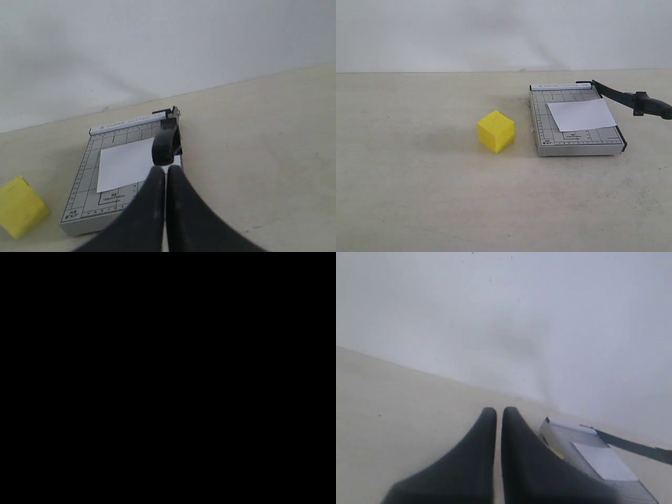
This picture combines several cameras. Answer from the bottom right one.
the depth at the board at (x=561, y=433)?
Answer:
636 millimetres.
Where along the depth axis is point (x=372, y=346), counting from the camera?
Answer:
618 millimetres.
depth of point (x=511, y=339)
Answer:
698 millimetres.
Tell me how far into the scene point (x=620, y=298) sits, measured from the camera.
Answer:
705 millimetres.
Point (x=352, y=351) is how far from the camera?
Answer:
656 millimetres.
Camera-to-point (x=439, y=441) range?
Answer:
477 millimetres.
